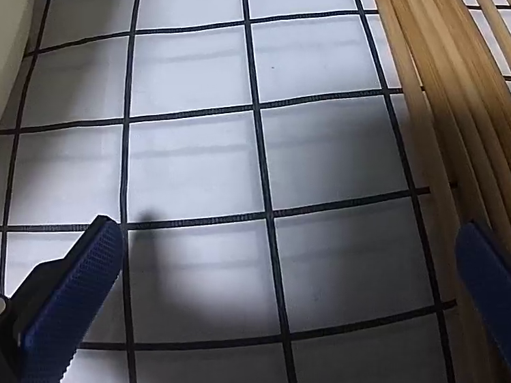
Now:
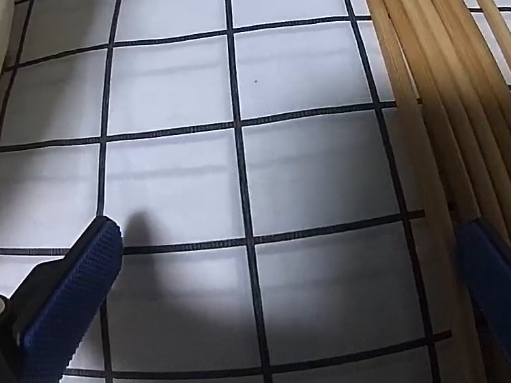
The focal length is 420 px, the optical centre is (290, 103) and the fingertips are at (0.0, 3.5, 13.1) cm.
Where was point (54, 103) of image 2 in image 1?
[74, 87]
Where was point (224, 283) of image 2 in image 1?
[244, 255]
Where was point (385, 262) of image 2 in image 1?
[396, 234]
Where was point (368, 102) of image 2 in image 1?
[377, 88]
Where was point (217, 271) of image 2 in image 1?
[238, 243]
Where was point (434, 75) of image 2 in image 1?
[437, 66]
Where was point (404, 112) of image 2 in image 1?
[410, 99]
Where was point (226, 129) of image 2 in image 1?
[245, 111]
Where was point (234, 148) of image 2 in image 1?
[253, 129]
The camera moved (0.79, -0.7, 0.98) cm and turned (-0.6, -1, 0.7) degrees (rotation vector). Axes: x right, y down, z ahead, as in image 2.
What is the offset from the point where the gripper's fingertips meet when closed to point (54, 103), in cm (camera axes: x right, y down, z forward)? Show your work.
In image 1: (74, 87)
Lens distortion: too large to triangulate
Estimated depth ≈ 14.1 cm
Right of the camera ≈ -8.9 cm
Down from the camera ≈ 0.0 cm
Offset = (right, down, depth) - fingertips = (-8.9, 0.0, 14.1) - (0.0, 3.5, 13.1) = (-8.9, -3.5, 1.0) cm
Between the fingers? no
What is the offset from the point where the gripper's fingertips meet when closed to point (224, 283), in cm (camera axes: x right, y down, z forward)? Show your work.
In image 1: (244, 255)
Lens distortion: too large to triangulate
Estimated depth ≈ 11.2 cm
Right of the camera ≈ -1.9 cm
Down from the camera ≈ 5.2 cm
Offset = (right, down, depth) - fingertips = (-1.9, 5.2, 11.2) - (0.0, 3.5, 13.1) = (-1.9, 1.7, -1.9) cm
Between the fingers? maybe
